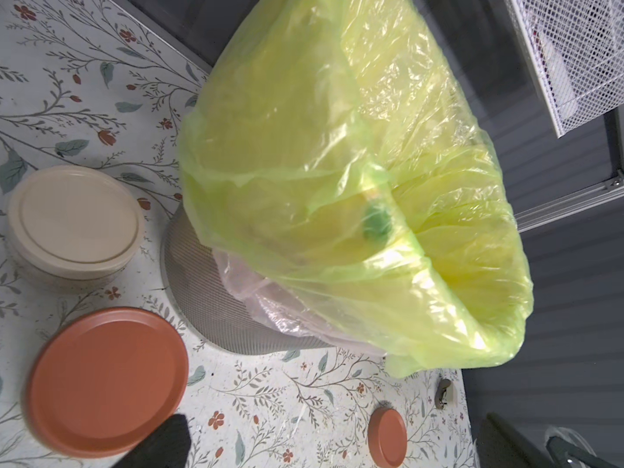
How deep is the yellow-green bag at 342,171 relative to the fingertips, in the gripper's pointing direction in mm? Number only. 51
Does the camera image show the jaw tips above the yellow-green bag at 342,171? no
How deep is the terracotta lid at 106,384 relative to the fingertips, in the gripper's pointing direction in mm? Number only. 61
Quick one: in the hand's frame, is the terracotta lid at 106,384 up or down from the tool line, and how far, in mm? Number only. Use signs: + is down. 50
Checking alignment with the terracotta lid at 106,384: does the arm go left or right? left
